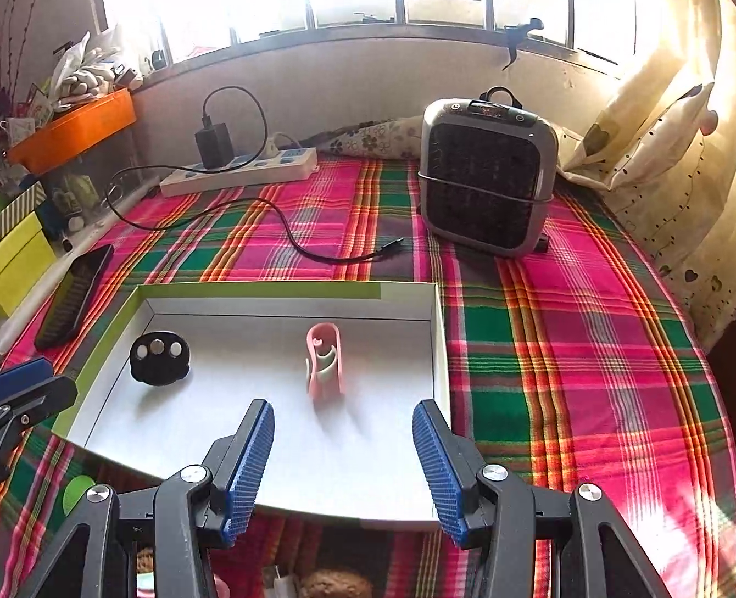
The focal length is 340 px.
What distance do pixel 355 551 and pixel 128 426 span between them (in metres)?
0.170

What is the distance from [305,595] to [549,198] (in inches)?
12.07

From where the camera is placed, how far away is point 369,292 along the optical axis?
0.225 meters

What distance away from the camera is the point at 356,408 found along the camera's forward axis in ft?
0.629

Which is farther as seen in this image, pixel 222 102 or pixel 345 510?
pixel 222 102

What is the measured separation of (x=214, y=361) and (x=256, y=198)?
237 millimetres

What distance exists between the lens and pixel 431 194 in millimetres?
287

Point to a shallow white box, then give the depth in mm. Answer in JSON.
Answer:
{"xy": [439, 339], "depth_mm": 196}

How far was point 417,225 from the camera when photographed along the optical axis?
0.335 metres

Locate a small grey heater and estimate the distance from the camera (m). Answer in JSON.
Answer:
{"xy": [488, 168], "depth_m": 0.247}

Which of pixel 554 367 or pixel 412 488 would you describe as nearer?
pixel 412 488

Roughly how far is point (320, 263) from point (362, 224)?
0.250 feet

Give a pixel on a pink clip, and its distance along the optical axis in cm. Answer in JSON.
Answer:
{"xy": [324, 358], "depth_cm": 20.3}

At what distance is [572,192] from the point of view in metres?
0.418

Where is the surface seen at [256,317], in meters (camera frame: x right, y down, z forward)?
(-0.085, 0.013, 0.249)

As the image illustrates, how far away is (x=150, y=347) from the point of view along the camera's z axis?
7.90 inches

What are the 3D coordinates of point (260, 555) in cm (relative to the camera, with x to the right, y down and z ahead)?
(-5.2, 13.0, 12.8)

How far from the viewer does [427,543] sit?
134mm

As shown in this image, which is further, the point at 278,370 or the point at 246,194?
the point at 246,194

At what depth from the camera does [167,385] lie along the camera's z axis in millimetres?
204

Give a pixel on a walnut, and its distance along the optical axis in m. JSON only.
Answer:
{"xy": [337, 594], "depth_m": 0.097}
